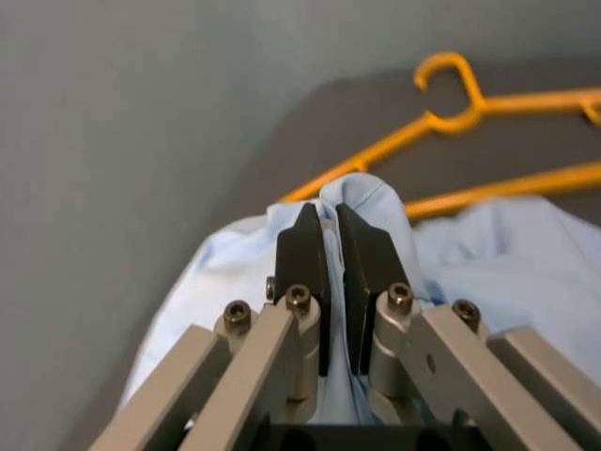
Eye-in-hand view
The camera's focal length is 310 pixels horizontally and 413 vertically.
Query: closer one? the spot at (55, 216) / the spot at (451, 328)
A) the spot at (451, 328)
B) the spot at (55, 216)
Result: A
Query: checking depth order, the spot at (62, 263) or the spot at (193, 161) nearer the camera?
A) the spot at (193, 161)
B) the spot at (62, 263)
Result: B
Query: How far is the spot at (68, 218) away from the spot at (104, 90)?
A) 57 millimetres
B) 187 millimetres
C) 126 millimetres
D) 85 millimetres
Result: C
Query: Determine the distance from the spot at (62, 263) to the spot at (451, 328).
A) 439 millimetres
B) 937 millimetres
C) 2001 millimetres
Result: A
Query: Tell me how far into the scene the spot at (68, 218) sits, measured from the camera.
A) 367 millimetres
B) 872 millimetres
C) 566 millimetres
D) 239 millimetres
Result: A
Query: How far is the spot at (104, 90) from me, looking through this camera?
A) 235 millimetres
B) 378 millimetres
C) 146 millimetres
Result: B
